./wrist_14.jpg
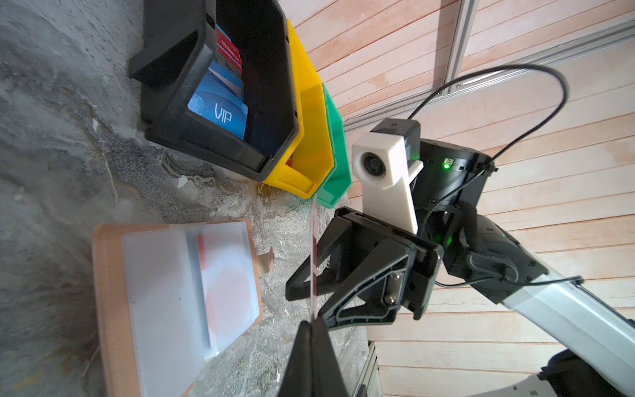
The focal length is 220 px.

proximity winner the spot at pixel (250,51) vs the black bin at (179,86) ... black bin at (179,86)
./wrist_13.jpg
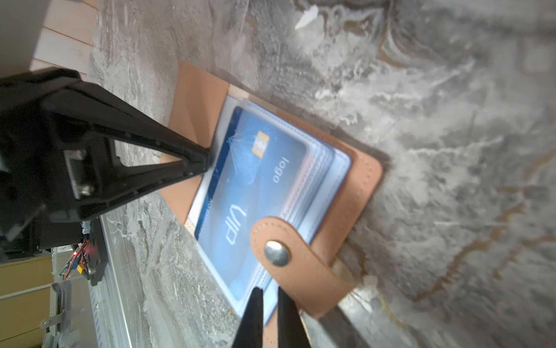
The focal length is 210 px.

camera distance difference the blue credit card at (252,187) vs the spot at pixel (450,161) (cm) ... 4
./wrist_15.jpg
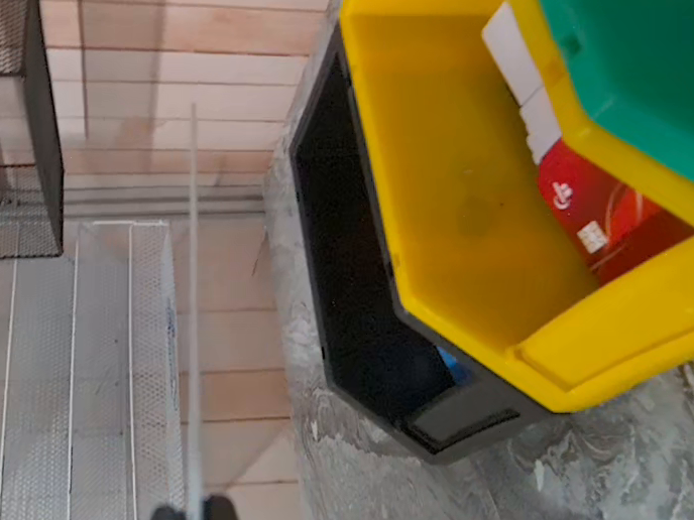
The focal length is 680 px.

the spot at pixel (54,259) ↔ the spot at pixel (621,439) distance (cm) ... 60
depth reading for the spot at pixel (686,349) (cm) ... 22
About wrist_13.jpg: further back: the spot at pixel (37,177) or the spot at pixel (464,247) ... spot at pixel (37,177)
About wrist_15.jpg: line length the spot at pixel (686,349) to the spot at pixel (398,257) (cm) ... 9
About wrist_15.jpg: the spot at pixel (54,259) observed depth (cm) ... 72
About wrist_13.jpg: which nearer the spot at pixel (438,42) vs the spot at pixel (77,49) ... spot at pixel (438,42)
